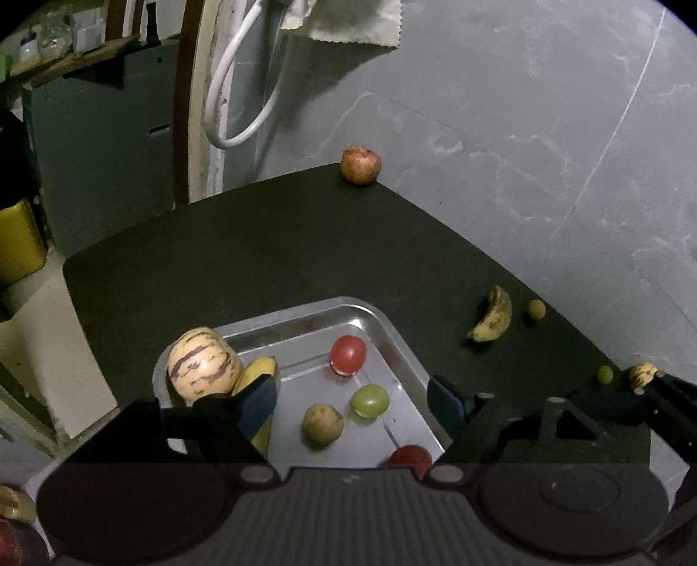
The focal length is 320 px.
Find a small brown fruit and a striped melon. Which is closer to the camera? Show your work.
Small brown fruit: pixel (323, 425), depth ≈ 20.3 cm
Striped melon: pixel (203, 364), depth ≈ 18.3 cm
Comparison: 18.3 < 20.3
Answer: striped melon
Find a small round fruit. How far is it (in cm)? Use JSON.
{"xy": [536, 309], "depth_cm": 37.1}
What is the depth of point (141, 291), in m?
0.256
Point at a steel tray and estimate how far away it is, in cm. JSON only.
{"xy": [392, 331], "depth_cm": 28.8}
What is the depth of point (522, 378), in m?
0.314
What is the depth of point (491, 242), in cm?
45.6
